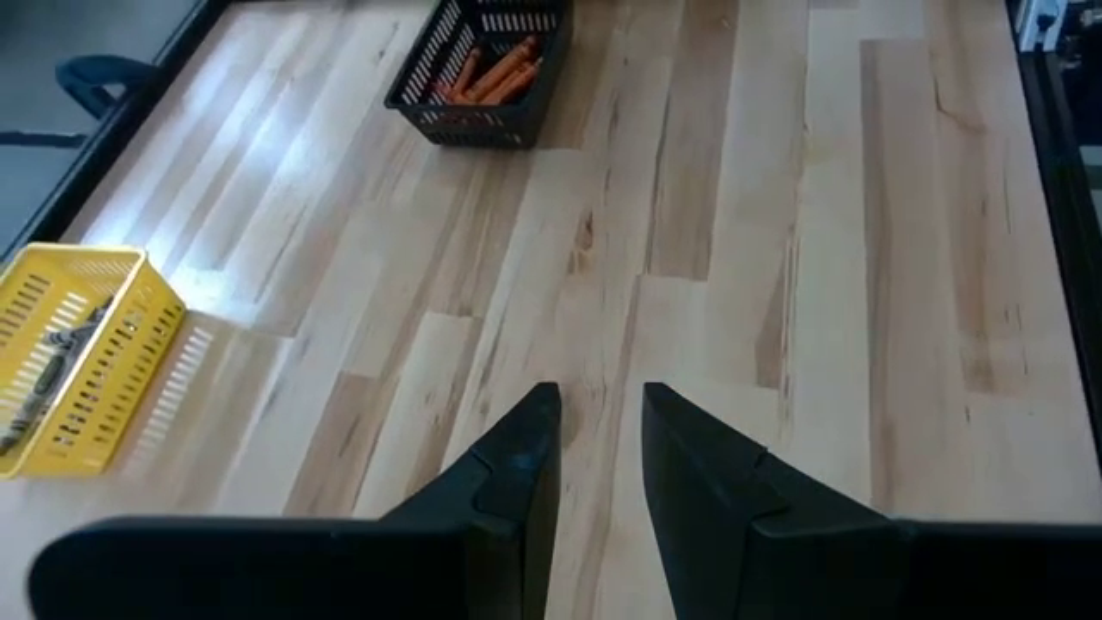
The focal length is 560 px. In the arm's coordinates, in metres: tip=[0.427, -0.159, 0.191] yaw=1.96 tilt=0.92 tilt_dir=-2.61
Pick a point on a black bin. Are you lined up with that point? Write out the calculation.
Black bin: at (460, 128)
Going straight down, the gripper lands at: (652, 561)
Error right in the image ≈ -0.109 m
Error up in the image ≈ 0.288 m
Image right, in the arm's axes = (cos(yaw), sin(yaw)) = (cos(1.96), sin(1.96)) = (-0.379, 0.925)
Image up, in the arm's axes = (-sin(yaw), cos(yaw)) = (-0.925, -0.379)
Move = error right × image right + error up × image up = -0.109 × (-0.379, 0.925) + 0.288 × (-0.925, -0.379) = (-0.225, -0.210) m
Target = tip + move = (0.427, -0.159) + (-0.225, -0.210) = (0.202, -0.369) m
Length of the move = √((-0.225)² + (-0.210)²) = 0.308 m
Lined up (within 0.02 m)? 0.308 ≥ 0.02, so no
